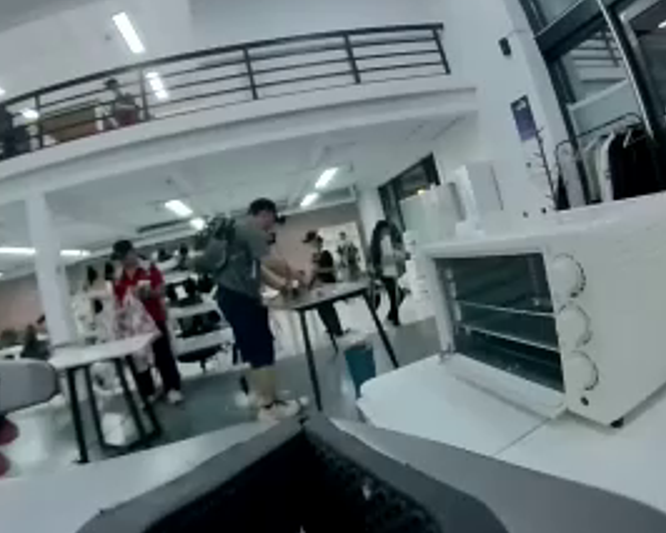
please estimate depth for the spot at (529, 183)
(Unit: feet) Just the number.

12.6

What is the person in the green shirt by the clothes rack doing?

There's no person in a green shirt by the clothes rack; only clothes are seen hanging there.

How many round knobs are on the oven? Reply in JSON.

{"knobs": 3}

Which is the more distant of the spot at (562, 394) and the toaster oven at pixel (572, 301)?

spot at (562, 394)

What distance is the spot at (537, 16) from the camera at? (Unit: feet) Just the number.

10.6

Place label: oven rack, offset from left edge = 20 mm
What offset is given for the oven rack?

The offset given is 20 mm from the left edge.

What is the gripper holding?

The gripper doesn't appear to be holding anything.

